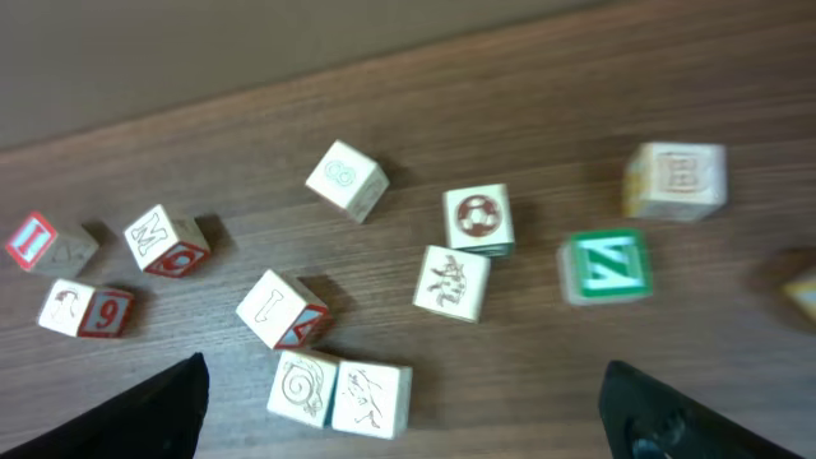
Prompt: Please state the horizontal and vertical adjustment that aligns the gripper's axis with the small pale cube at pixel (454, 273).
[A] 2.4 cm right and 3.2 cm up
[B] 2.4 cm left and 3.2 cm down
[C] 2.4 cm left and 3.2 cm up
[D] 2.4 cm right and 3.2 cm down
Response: [D] 2.4 cm right and 3.2 cm down

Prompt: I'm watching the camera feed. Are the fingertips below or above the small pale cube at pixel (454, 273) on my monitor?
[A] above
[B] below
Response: [B] below

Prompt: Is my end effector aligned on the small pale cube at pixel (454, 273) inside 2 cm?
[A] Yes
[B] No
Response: [B] No

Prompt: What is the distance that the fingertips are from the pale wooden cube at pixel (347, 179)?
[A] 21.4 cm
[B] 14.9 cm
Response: [B] 14.9 cm

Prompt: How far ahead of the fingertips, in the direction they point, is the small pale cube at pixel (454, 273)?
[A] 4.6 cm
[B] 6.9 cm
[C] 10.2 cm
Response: [C] 10.2 cm

